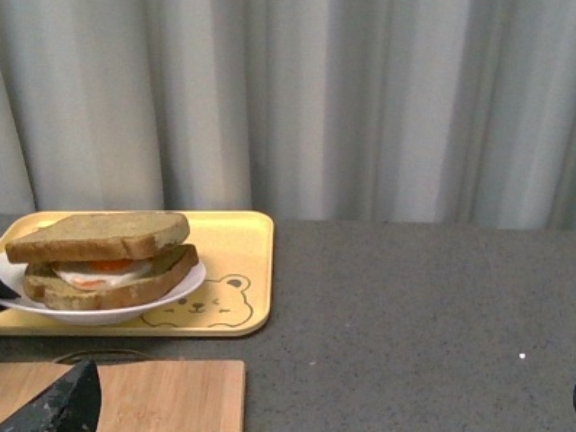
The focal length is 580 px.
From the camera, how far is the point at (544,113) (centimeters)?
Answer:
66.6 cm
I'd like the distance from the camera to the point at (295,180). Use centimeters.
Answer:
72.3 cm
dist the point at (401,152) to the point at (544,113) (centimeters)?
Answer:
16.5 cm
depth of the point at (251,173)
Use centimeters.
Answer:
74.4 cm
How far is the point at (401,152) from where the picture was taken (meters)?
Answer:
0.701 m
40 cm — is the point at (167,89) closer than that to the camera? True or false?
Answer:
false
